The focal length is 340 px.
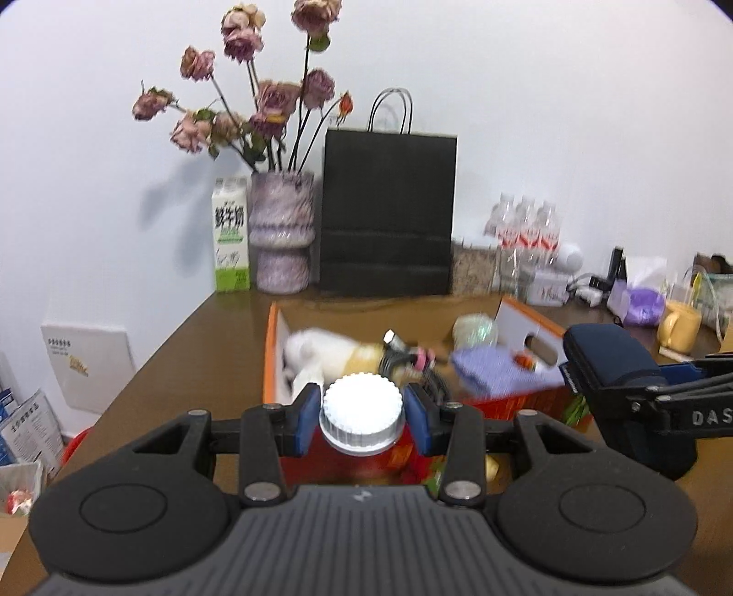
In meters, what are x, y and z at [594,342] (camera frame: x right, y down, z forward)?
(0.165, 0.025, 0.203)

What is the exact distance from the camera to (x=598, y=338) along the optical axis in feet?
0.671

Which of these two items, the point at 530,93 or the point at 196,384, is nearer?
the point at 196,384

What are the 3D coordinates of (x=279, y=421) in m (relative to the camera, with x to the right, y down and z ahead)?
(-0.027, 0.037, 0.104)

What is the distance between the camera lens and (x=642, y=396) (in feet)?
0.450

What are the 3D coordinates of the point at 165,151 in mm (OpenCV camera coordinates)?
(-478, -375, 661)

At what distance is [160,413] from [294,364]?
16.0 centimetres

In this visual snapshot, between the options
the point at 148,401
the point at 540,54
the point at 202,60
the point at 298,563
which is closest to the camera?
the point at 298,563

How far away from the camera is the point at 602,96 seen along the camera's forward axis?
63.6 centimetres

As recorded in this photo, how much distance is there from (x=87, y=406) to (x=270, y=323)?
109.6 centimetres

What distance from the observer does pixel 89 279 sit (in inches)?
29.63

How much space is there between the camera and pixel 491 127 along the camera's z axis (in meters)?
0.680

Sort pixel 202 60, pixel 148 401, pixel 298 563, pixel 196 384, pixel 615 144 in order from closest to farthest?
pixel 298 563, pixel 148 401, pixel 196 384, pixel 202 60, pixel 615 144

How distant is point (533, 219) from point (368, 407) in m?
0.766

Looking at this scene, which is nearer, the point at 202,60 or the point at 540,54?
the point at 202,60

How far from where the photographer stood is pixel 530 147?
695mm

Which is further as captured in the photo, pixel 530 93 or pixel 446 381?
pixel 530 93

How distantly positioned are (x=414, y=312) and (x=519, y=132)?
0.569m

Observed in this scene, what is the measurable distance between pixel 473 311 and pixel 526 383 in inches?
7.39

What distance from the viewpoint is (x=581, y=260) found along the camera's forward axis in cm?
73.2

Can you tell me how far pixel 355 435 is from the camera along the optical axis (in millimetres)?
133

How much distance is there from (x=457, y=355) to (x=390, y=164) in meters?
0.413

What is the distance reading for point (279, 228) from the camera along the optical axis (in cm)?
62.3
